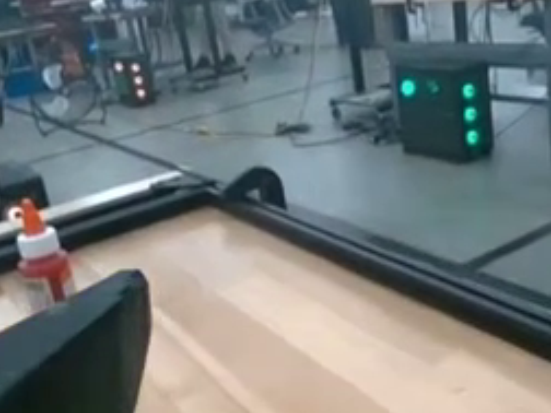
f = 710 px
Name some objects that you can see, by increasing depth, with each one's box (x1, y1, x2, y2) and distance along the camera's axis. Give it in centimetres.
white bottle cap: [17, 227, 61, 260], 50.8 cm
red glue bottle: [11, 199, 74, 312], 50.9 cm
black computer tower: [394, 61, 494, 164], 335.5 cm
black computer tower: [105, 50, 157, 107], 487.8 cm

